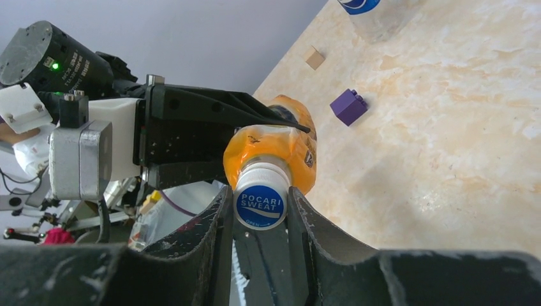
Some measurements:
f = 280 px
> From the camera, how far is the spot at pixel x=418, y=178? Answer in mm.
Approx. 309 mm
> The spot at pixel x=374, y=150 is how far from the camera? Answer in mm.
Approx. 371 mm
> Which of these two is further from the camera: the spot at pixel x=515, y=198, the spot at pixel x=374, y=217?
The spot at pixel x=374, y=217
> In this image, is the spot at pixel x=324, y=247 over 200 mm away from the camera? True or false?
False
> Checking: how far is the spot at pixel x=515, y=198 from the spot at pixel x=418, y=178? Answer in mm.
Approx. 86 mm
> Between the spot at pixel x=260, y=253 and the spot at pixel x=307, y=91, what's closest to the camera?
The spot at pixel x=260, y=253
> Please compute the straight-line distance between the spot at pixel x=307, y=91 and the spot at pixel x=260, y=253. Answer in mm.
Approx. 319 mm
